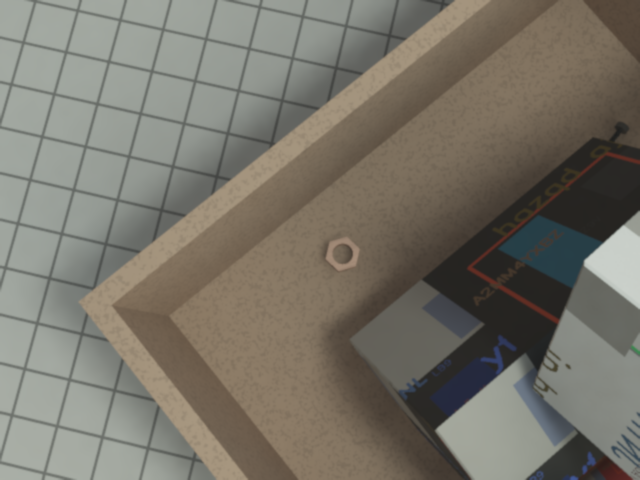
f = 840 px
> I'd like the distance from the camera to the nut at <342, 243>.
434mm
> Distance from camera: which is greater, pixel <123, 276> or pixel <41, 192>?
pixel <41, 192>
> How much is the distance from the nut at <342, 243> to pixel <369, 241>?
17mm
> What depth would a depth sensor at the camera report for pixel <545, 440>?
328mm
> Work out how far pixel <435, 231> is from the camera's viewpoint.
443mm
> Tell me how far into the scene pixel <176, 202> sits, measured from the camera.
450mm
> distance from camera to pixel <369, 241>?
443mm
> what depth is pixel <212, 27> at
462mm
